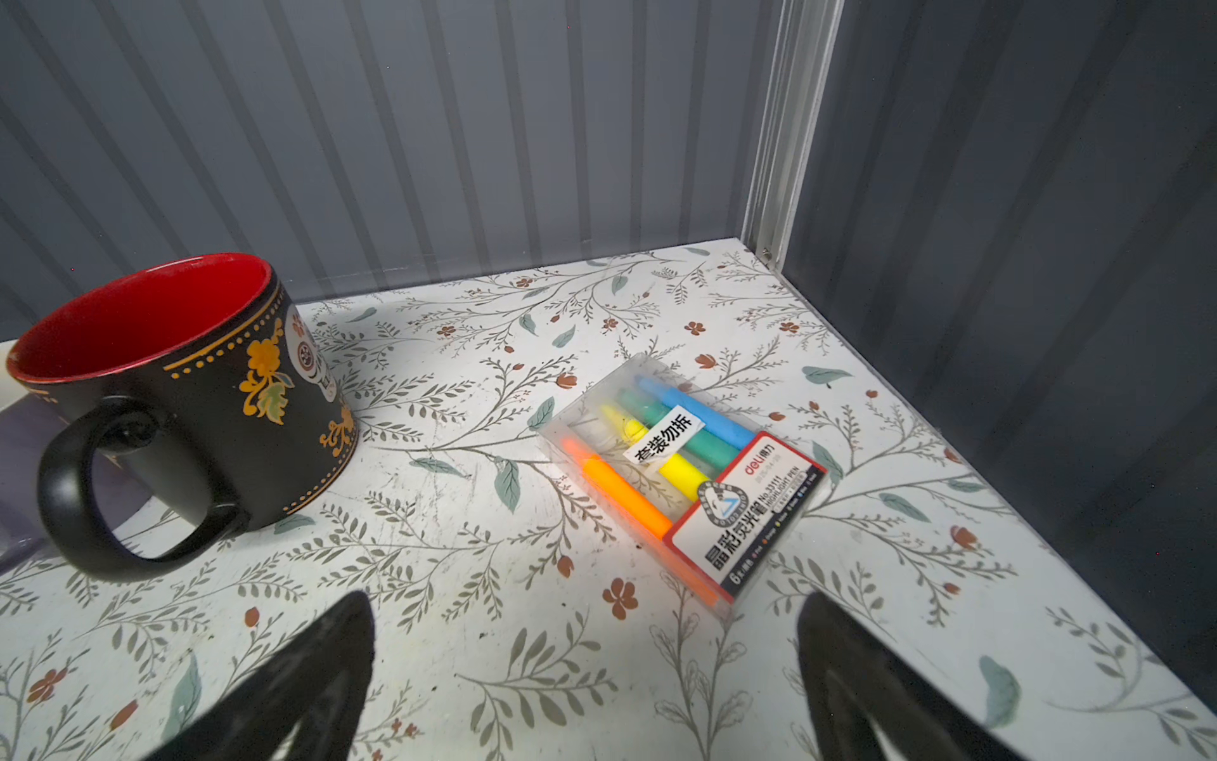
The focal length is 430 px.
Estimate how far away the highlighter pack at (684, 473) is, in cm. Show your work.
True size ≈ 13.4 cm
Opposite edges: (583, 394), (774, 544)
Size in the image = sqrt((774 - 583)^2 + (544 - 394)^2) = 243 px
Distance from the camera = focal length * true size / size in the image = 430 * 13.4 / 243 = 23.7 cm
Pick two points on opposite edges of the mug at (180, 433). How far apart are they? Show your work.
True size ≈ 14.4 cm
Opposite edges: (110, 283), (228, 535)
Size in the image = sqrt((228 - 110)^2 + (535 - 283)^2) = 278 px
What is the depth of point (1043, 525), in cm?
25.1
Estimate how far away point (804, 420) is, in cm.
27.3
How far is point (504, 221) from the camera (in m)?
0.45
